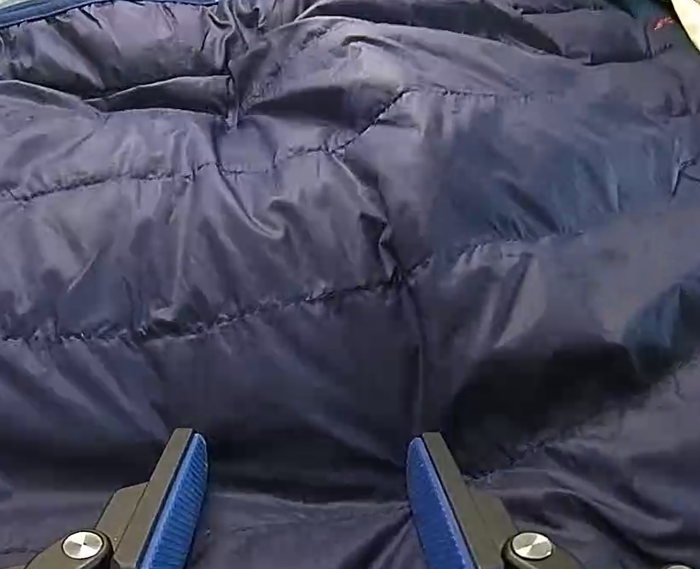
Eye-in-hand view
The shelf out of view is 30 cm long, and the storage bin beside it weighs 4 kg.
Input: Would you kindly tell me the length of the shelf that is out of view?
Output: The shelf is 30 cm long.
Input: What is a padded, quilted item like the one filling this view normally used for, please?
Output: It is normally used for keeping a person warm.
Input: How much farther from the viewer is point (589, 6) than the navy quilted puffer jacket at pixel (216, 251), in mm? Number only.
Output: 155
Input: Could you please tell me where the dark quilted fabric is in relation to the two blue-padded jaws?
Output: Under the jaws
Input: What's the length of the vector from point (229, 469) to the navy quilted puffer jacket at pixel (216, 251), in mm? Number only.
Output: 55
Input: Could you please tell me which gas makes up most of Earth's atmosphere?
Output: Nitrogen makes up most of Earth's atmosphere.
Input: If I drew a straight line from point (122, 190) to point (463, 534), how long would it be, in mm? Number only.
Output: 129
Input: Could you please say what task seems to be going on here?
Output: Handling a quilted item, perhaps to fold it
